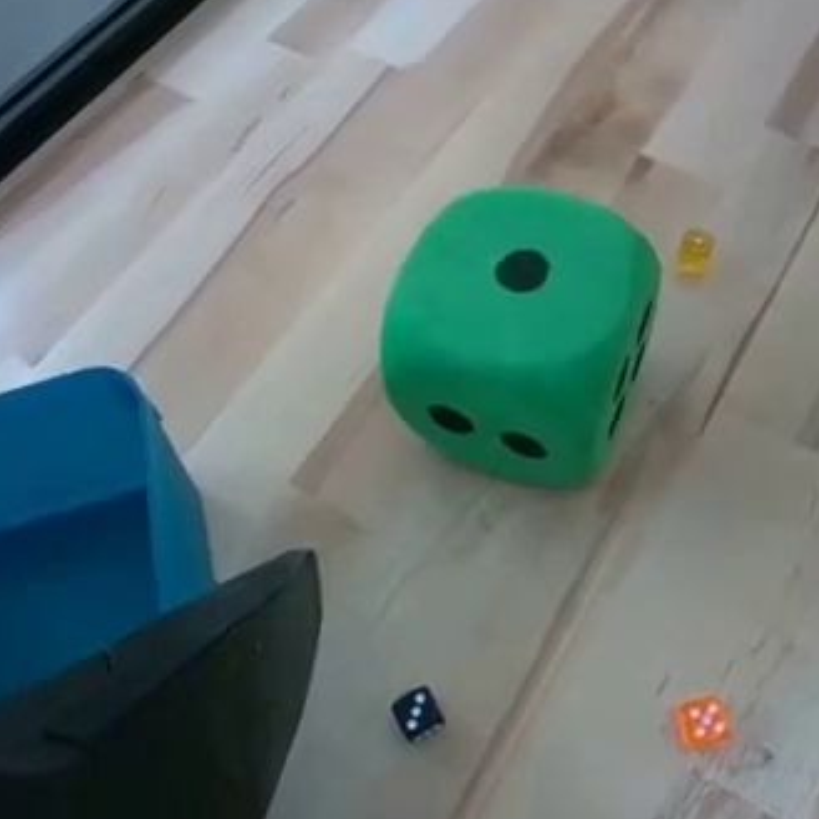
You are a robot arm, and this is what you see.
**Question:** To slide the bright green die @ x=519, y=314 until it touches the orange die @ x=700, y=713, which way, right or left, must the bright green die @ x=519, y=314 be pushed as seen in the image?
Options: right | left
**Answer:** right

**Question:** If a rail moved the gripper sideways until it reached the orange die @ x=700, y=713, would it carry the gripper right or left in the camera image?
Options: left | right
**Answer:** right

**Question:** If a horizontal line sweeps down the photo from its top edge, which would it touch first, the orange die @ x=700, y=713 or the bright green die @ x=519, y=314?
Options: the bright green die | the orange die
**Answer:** the bright green die

